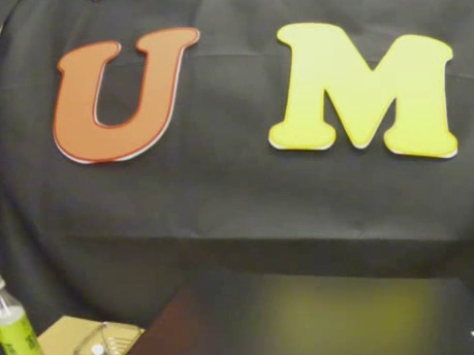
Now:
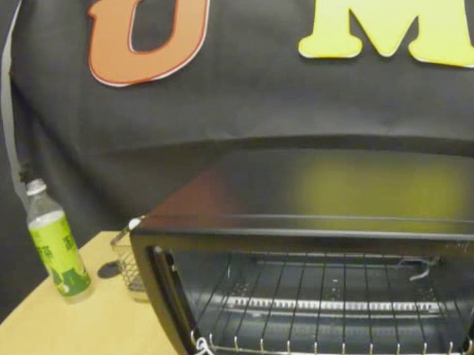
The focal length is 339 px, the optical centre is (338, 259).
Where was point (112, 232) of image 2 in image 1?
[75, 319]
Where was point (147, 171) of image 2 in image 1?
[109, 260]
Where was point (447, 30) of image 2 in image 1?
[425, 115]
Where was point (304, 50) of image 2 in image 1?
[274, 139]
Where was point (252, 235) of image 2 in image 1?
out of view
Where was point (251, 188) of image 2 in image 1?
[216, 342]
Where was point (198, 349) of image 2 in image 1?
out of view
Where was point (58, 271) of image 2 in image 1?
out of view
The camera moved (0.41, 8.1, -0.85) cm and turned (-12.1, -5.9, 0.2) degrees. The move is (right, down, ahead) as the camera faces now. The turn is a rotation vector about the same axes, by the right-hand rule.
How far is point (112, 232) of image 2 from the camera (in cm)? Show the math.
In image 1: (75, 319)
Lens distortion: too large to triangulate
Estimated depth ≈ 57.4 cm
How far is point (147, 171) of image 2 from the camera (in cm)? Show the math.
In image 1: (109, 260)
Lens distortion: too large to triangulate
Estimated depth ≈ 54.0 cm
